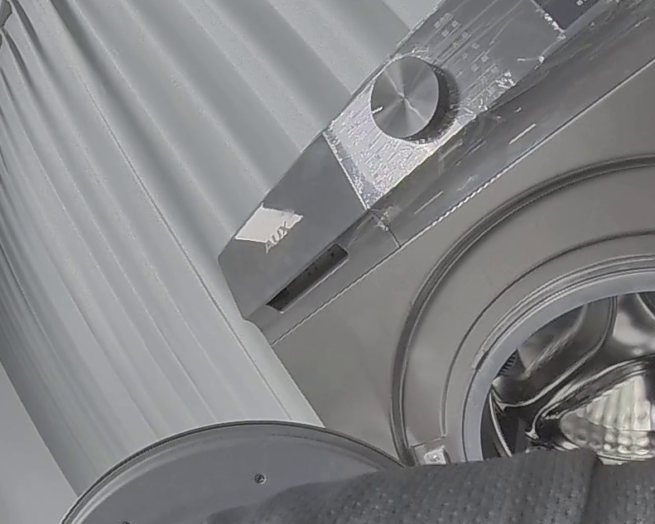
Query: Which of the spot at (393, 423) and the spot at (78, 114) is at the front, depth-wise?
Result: The spot at (393, 423).
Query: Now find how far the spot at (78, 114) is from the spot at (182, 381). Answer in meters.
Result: ~1.11 m.
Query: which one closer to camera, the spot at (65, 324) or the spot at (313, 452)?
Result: The spot at (313, 452).
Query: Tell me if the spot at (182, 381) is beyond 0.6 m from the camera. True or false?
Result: True.
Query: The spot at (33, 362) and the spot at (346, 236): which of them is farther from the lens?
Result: The spot at (33, 362).
